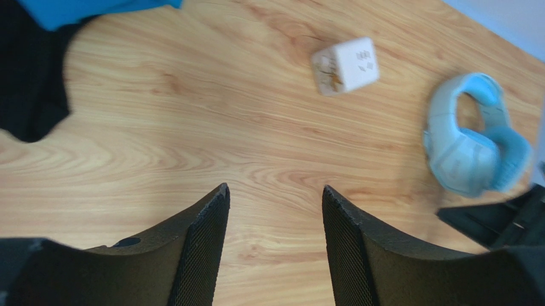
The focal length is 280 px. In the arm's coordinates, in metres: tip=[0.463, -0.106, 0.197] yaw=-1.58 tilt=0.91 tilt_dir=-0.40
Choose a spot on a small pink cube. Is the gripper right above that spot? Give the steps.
Small pink cube: at (345, 65)
Where the gripper would land: (205, 163)
Offset right in the image ≈ 0.150 m
Offset up in the image ≈ 0.115 m
Image right, in the arm's axes = (cos(yaw), sin(yaw)) = (cos(-1.58), sin(-1.58)) = (-0.009, -1.000)
Image up, in the arm's axes = (-sin(yaw), cos(yaw)) = (1.000, -0.009)
Move = offset right × image right + offset up × image up = 0.150 × (-0.009, -1.000) + 0.115 × (1.000, -0.009) = (0.114, -0.151) m
Goal = tip + move = (0.463, -0.106) + (0.114, -0.151) = (0.577, -0.257) m
Length of the move = √(0.114² + (-0.151)²) = 0.189 m
Lined up (within 0.02 m)? 0.189 ≥ 0.02, so no
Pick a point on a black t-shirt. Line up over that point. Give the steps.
Black t-shirt: at (28, 83)
Where the gripper would land: (205, 163)
Offset right in the image ≈ -0.149 m
Offset up in the image ≈ 0.072 m
Image right, in the arm's axes = (cos(yaw), sin(yaw)) = (cos(-1.58), sin(-1.58)) = (-0.009, -1.000)
Image up, in the arm's axes = (-sin(yaw), cos(yaw)) = (1.000, -0.009)
Move = offset right × image right + offset up × image up = -0.149 × (-0.009, -1.000) + 0.072 × (1.000, -0.009) = (0.073, 0.148) m
Goal = tip + move = (0.463, -0.106) + (0.073, 0.148) = (0.536, 0.042) m
Length of the move = √(0.073² + 0.148²) = 0.165 m
Lined up to begin with (within 0.02 m)? 0.165 ≥ 0.02, so no
